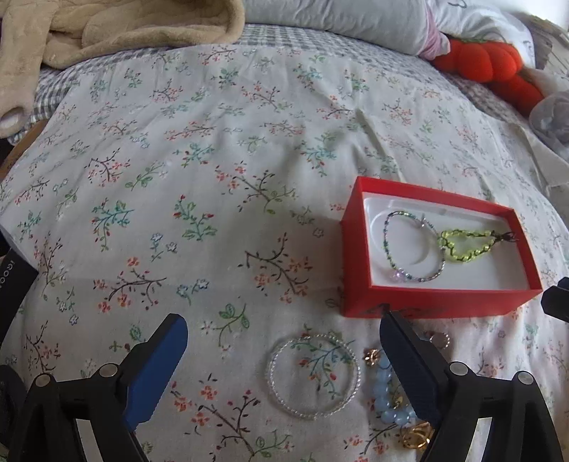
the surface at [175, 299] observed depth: 17.5 centimetres.
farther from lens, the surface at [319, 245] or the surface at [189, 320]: The surface at [319, 245].
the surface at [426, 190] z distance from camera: 19.2 centimetres.
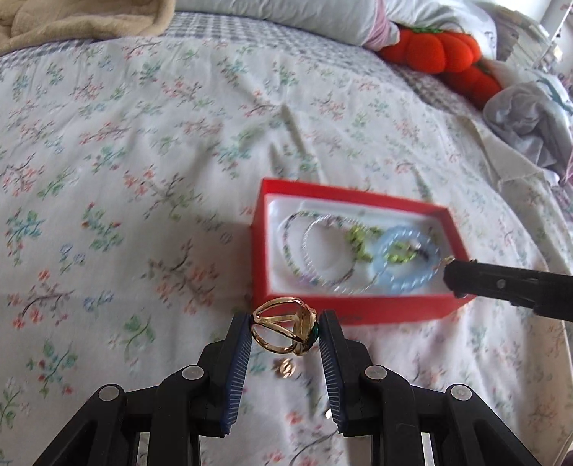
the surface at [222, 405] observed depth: 6.7 centimetres.
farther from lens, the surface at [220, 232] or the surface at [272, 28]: The surface at [272, 28].
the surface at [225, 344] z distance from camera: 9.3 centimetres.
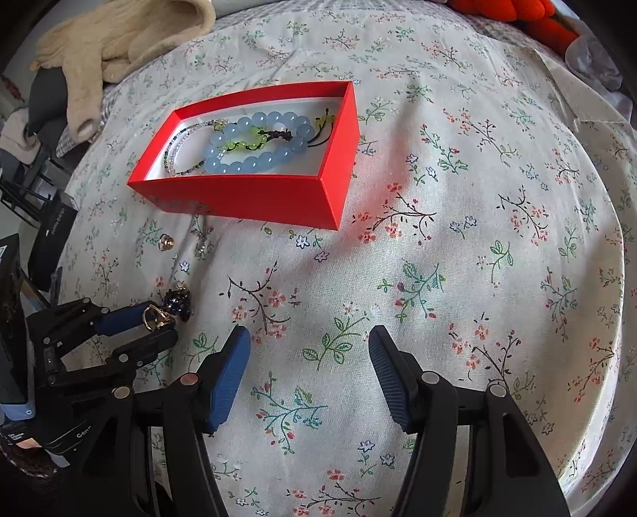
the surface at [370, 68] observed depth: 20.9 centimetres.
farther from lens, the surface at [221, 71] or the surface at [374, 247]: The surface at [221, 71].
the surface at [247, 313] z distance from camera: 16.0 centimetres.
